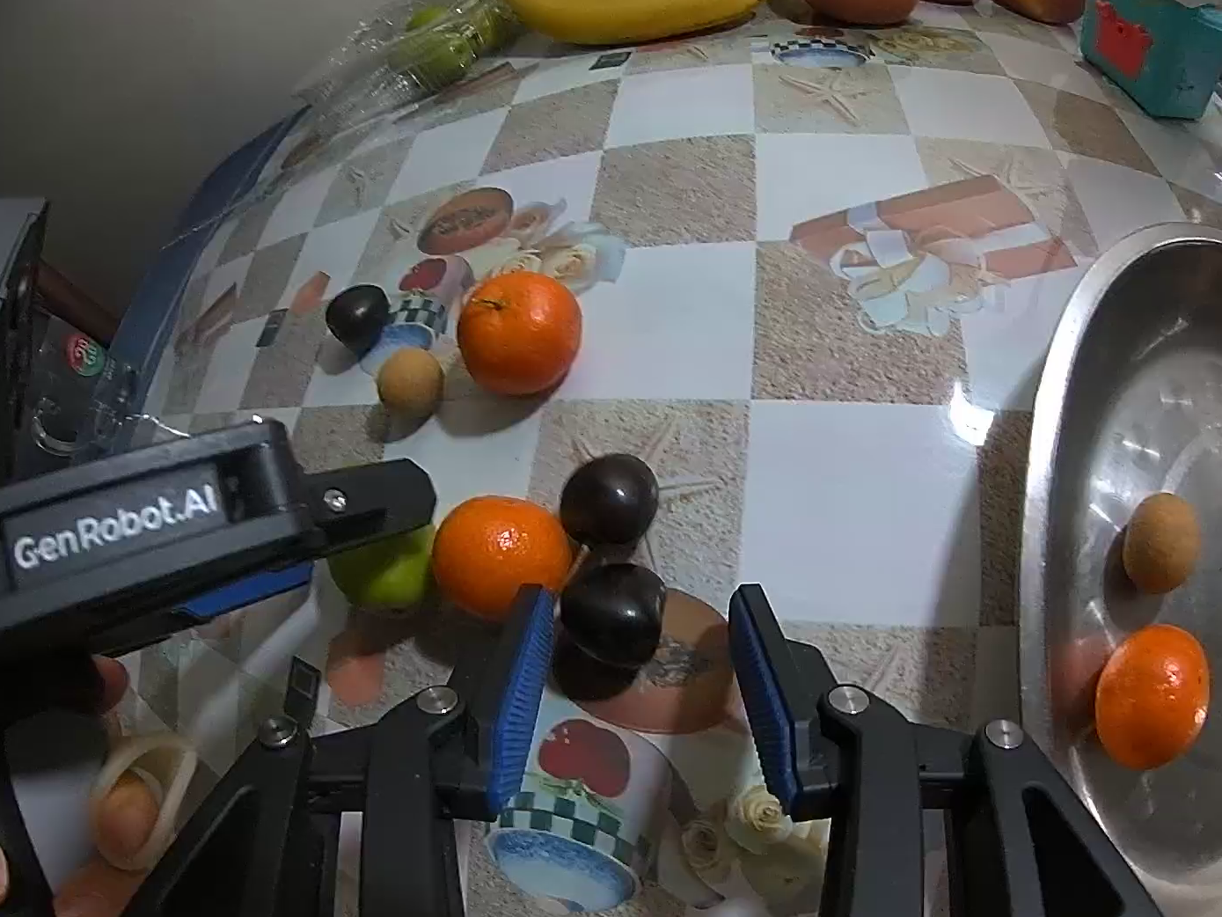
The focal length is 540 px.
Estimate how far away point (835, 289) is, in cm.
15.8
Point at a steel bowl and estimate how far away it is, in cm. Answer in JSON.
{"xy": [1070, 402], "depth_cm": 9.9}
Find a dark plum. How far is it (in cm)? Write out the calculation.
Pixel: (610, 499)
Edge pixels: (559, 504), (658, 499)
Size in pixels = sqrt((658 - 559)**2 + (504 - 499)**2) = 99 px
True size ~ 2.6 cm
Depth = focal length * true size / size in pixels = 540 * 2.6 / 99 = 14.2 cm
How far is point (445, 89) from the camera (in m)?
0.29
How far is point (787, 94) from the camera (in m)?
0.19
